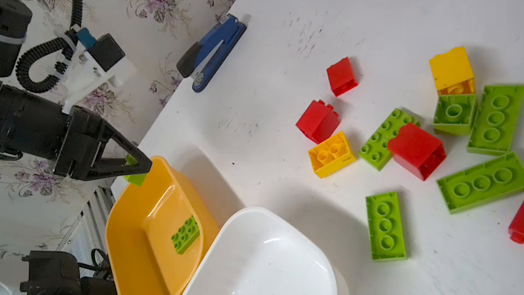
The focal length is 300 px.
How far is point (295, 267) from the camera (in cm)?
35.1
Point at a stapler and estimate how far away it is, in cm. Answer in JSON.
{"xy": [206, 54], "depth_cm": 58.8}
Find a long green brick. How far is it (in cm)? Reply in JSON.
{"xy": [494, 179], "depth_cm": 26.4}
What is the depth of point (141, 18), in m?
0.64
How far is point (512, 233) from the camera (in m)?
0.24
